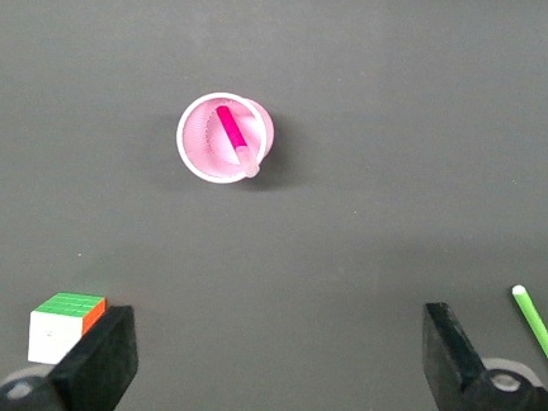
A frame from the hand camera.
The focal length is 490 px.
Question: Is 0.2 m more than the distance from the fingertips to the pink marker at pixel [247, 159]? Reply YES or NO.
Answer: NO.

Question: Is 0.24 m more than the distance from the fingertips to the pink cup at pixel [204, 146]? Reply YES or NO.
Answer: NO.

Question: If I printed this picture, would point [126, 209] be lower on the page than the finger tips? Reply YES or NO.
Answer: NO.

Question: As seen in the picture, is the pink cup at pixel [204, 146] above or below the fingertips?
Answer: Above.

